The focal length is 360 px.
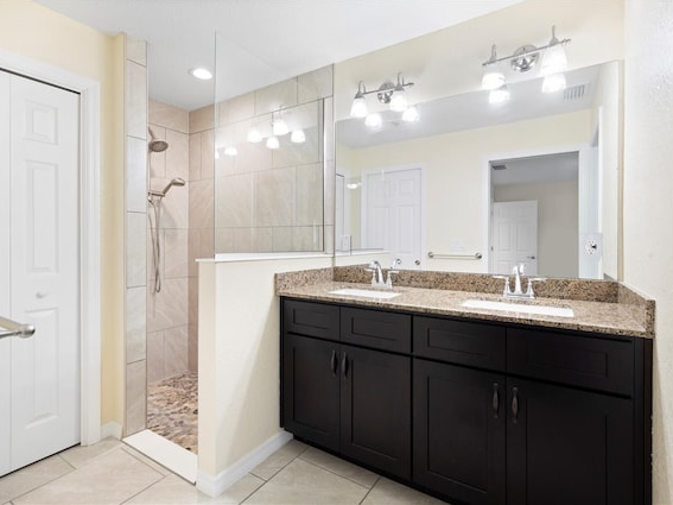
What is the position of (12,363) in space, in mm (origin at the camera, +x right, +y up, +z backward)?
(-1655, -565, -1905)

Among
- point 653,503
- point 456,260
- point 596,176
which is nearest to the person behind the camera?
point 653,503

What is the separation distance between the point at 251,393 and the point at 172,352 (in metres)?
1.67

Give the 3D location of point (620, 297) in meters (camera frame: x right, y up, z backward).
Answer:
(1.29, -0.21, -1.62)

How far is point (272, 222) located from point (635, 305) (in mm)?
1974

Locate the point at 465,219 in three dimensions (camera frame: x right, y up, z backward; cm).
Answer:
(75, 19, -209)

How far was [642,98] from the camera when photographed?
1.23 meters

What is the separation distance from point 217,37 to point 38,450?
8.35ft

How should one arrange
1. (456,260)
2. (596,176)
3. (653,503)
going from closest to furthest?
(653,503), (596,176), (456,260)

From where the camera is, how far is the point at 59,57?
2.05 metres

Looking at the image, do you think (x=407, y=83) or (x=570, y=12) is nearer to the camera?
(x=570, y=12)

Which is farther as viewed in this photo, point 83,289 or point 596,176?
point 83,289

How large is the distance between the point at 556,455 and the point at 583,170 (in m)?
1.31

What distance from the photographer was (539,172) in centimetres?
187

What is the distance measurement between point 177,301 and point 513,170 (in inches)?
114

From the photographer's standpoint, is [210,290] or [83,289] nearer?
[210,290]

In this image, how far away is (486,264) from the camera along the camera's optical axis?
6.65 ft

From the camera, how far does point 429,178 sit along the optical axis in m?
2.20

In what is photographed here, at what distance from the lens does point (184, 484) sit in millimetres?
1819

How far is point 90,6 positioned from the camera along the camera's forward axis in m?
1.98

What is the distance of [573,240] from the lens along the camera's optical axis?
1.80m

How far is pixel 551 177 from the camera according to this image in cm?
184

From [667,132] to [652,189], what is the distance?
24 cm
